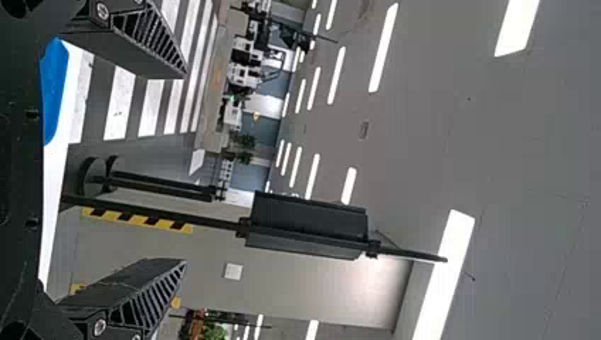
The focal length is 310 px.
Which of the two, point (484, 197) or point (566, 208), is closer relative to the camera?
point (566, 208)

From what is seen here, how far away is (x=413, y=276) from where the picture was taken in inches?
103.43

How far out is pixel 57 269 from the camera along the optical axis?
2.030m

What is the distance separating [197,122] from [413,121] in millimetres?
4327

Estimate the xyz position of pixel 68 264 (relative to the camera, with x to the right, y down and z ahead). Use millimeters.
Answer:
(-1632, 675, 2134)

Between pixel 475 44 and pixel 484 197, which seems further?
pixel 475 44

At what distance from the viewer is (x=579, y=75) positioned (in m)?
1.606

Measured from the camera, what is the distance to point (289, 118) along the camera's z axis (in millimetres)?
10849

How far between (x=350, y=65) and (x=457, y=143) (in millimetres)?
3579

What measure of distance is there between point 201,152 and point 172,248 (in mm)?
5286

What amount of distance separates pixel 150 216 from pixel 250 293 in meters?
1.208

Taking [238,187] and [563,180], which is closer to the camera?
[563,180]

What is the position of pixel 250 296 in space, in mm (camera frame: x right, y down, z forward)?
(-406, 1026, 2436)

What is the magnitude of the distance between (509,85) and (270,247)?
1889 mm

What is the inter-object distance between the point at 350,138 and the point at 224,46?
11.587 ft

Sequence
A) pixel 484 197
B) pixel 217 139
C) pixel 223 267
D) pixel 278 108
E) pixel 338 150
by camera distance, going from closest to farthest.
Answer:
pixel 484 197
pixel 223 267
pixel 338 150
pixel 217 139
pixel 278 108

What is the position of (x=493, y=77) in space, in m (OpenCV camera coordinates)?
(1.384, -0.656, 2.185)

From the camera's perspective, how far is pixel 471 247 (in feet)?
6.789

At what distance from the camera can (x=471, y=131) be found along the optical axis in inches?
90.39

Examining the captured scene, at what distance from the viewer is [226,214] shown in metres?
2.536

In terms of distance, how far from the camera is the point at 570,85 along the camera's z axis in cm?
164.0

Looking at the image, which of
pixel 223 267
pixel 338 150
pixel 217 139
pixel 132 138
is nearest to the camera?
pixel 223 267

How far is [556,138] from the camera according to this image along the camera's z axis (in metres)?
1.657
